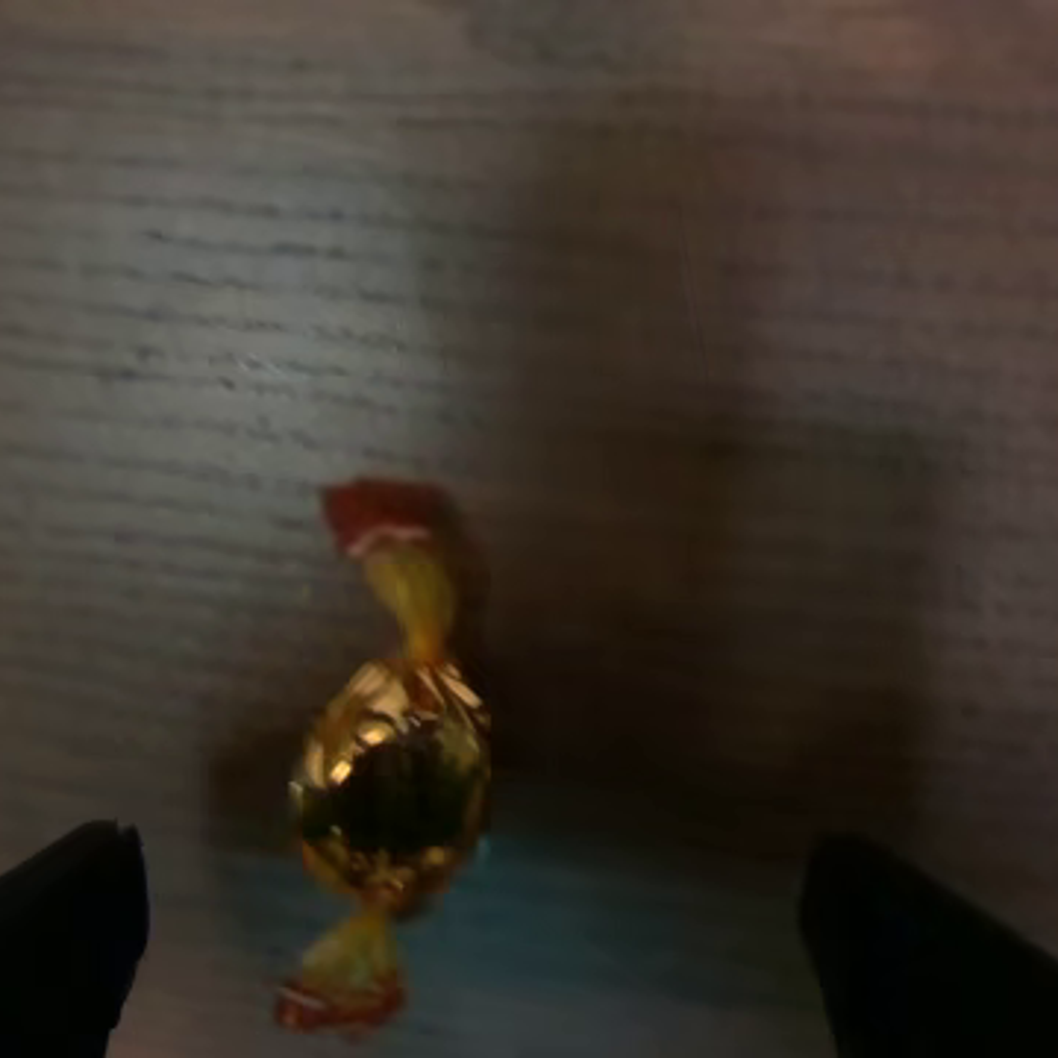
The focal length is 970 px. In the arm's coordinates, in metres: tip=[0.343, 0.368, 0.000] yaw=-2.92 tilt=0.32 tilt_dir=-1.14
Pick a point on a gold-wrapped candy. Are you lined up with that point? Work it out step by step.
Gold-wrapped candy: at (395, 780)
Spot straight below the gripper: (488, 833)
Error right in the image ≈ -0.010 m
Error up in the image ≈ 0.007 m
Image right, in the arm's axes = (cos(yaw), sin(yaw)) = (cos(-2.92), sin(-2.92)) = (-0.976, -0.220)
Image up, in the arm's axes = (-sin(yaw), cos(yaw)) = (0.220, -0.976)
Move = error right × image right + error up × image up = -0.010 × (-0.976, -0.220) + 0.007 × (0.220, -0.976) = (0.011, -0.005) m
Goal = tip + move = (0.343, 0.368) + (0.011, -0.005) = (0.354, 0.363) m
Length of the move = √(0.011² + (-0.005)²) = 0.012 m
Lined up (within 0.02 m)? 0.012 < 0.02, so yes
